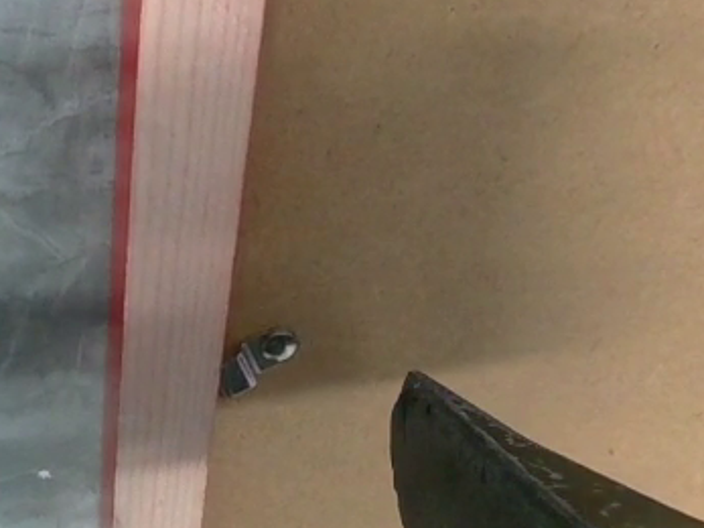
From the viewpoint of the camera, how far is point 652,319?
0.19 meters

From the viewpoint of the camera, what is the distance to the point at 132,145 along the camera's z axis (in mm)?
127

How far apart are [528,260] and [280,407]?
0.05 meters

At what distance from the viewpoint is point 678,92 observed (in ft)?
0.53

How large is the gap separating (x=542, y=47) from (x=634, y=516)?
0.264 feet

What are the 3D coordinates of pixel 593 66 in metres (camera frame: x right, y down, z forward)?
(0.038, -0.032, 0.152)

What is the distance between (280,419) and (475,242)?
1.90 inches

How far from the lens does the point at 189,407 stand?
154 millimetres

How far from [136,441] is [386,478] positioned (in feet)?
0.18

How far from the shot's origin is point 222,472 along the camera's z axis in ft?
0.55

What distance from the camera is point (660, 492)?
8.50 inches

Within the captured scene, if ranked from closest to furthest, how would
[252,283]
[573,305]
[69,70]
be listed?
[69,70]
[252,283]
[573,305]

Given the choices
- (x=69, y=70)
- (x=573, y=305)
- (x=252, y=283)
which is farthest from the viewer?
(x=573, y=305)

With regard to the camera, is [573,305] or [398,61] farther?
[573,305]

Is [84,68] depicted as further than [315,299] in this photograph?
No

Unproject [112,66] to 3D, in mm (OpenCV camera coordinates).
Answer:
(-36, -30, 128)

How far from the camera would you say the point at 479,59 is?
14.3cm

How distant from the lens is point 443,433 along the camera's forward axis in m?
0.12

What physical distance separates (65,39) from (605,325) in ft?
0.39

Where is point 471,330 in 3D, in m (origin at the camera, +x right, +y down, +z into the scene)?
(0.022, 0.013, 0.172)

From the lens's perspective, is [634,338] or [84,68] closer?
[84,68]

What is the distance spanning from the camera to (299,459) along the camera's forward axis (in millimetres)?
173

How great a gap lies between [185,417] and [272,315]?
2.5 cm
